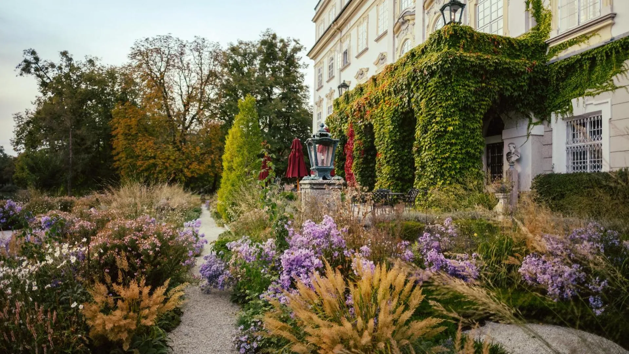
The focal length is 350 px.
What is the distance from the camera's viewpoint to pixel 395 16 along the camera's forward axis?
14492mm

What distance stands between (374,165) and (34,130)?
85.6 ft

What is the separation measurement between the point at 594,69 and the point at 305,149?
79.1ft

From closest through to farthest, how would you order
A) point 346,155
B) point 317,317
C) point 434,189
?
point 317,317 → point 434,189 → point 346,155

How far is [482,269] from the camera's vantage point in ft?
12.6

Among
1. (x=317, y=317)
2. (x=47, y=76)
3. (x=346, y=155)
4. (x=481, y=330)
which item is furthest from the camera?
(x=47, y=76)

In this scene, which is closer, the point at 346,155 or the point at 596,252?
the point at 596,252

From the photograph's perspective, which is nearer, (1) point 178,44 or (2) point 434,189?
(2) point 434,189

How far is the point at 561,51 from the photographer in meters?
9.01

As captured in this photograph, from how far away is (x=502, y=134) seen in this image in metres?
10.4

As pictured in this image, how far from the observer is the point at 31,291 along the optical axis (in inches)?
121

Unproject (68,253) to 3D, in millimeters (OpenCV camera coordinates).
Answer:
(-2460, 769, 3492)

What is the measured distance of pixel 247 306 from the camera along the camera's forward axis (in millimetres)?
3797

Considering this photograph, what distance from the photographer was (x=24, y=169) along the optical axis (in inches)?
795

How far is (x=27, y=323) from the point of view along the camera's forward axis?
2389 millimetres

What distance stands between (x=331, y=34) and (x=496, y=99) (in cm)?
1414

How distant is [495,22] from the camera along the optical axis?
10.5 meters

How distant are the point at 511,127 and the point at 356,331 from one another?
10067 mm

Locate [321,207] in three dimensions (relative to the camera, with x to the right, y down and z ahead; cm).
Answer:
(10, 44, 499)

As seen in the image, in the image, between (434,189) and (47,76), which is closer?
(434,189)

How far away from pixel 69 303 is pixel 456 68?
9.01 metres

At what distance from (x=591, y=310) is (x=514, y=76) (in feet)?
26.5

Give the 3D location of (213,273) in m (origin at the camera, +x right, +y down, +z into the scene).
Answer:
(-1.35, 1.29, 4.66)
